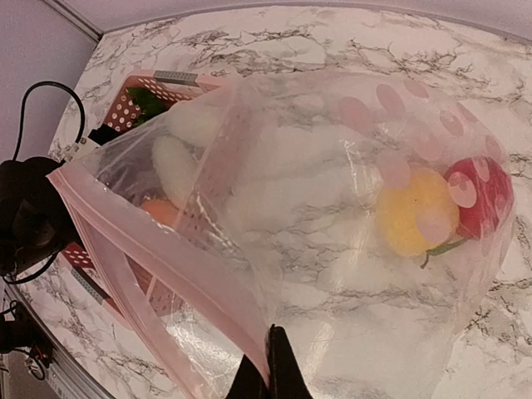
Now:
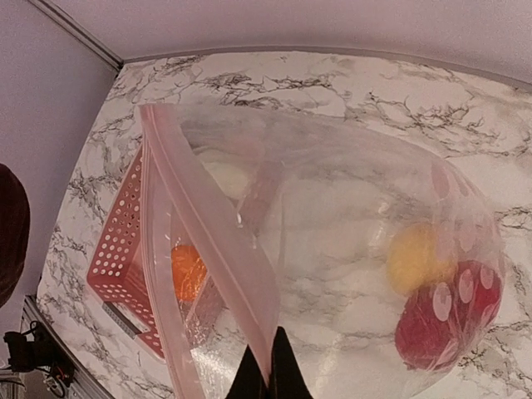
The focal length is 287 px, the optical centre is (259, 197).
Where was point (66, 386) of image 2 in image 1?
[46, 366]
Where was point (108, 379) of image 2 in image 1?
[84, 356]
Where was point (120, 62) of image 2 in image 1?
[100, 33]
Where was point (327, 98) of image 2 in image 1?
[307, 47]
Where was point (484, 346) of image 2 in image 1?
[488, 306]
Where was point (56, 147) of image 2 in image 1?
[34, 120]
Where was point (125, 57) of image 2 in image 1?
[104, 28]
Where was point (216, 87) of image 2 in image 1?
[193, 45]
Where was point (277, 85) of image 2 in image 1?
[255, 37]
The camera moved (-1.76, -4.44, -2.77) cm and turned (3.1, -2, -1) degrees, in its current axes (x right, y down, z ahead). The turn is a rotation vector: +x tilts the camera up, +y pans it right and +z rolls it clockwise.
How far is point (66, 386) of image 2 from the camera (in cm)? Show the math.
Same point in image 1: (46, 366)
Lens distortion: too large to triangulate
Depth ≈ 44.6 cm
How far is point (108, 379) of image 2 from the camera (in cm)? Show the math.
Same point in image 1: (84, 356)
Lens distortion: too large to triangulate
Depth ≈ 41.4 cm
